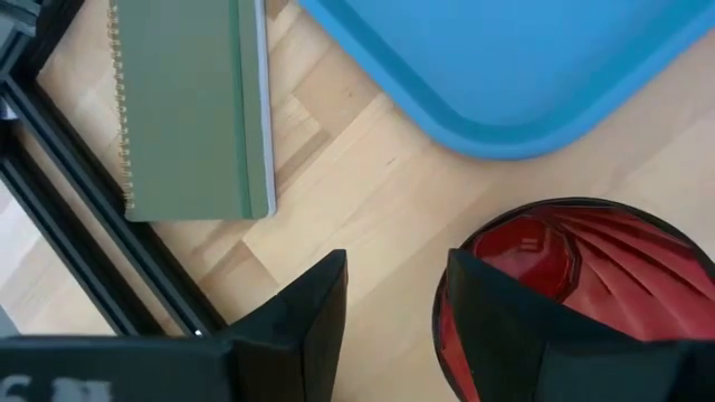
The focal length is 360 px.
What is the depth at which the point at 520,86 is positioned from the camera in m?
0.22

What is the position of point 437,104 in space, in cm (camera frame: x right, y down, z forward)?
(5.0, -6.5, 23.3)

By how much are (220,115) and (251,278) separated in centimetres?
12.9

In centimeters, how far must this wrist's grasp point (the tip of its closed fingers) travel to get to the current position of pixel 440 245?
13.9

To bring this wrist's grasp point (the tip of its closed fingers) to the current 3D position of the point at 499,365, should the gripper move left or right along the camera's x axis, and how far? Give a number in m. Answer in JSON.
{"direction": "right", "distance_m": 0.018}

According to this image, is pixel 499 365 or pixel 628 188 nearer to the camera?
pixel 499 365

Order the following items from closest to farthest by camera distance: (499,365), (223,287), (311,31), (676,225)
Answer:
1. (499,365)
2. (676,225)
3. (311,31)
4. (223,287)

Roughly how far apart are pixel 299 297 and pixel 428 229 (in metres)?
0.18

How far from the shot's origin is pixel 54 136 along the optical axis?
0.31 meters

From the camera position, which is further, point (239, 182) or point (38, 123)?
point (38, 123)

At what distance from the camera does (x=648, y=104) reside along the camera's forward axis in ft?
0.67

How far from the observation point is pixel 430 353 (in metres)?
0.25

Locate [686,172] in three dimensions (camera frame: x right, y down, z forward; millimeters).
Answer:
(184, -18, 201)

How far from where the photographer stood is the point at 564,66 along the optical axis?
21.5cm

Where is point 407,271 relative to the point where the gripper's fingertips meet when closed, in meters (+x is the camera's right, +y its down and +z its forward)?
(0.022, 0.027, 0.139)

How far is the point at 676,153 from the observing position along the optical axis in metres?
0.20

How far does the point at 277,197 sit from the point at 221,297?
9.8 centimetres

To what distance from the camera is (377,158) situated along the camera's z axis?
9.76 inches

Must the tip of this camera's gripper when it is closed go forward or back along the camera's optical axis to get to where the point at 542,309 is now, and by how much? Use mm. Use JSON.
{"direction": "back", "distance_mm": 42}

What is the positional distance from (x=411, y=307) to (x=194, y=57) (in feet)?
0.82

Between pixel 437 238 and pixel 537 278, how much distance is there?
0.218ft

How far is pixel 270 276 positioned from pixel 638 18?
289 mm

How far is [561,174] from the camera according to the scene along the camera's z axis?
0.22 meters

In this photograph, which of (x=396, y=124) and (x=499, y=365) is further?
(x=396, y=124)

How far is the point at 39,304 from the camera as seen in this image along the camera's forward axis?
1.121ft

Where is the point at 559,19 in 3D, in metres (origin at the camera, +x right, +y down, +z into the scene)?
(0.119, -0.111, 0.215)

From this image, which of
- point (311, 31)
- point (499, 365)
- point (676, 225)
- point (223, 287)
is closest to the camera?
point (499, 365)
